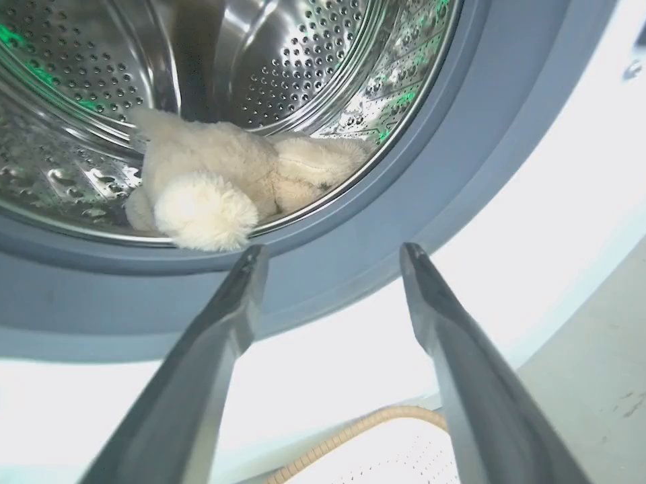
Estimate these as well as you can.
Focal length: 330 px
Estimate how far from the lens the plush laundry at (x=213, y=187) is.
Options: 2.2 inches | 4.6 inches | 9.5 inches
9.5 inches
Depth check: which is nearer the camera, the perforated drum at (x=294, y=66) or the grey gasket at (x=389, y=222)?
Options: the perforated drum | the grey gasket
the grey gasket
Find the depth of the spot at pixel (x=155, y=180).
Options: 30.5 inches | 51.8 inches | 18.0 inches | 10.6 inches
10.6 inches
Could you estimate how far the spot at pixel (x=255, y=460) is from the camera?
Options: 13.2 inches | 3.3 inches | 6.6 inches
13.2 inches
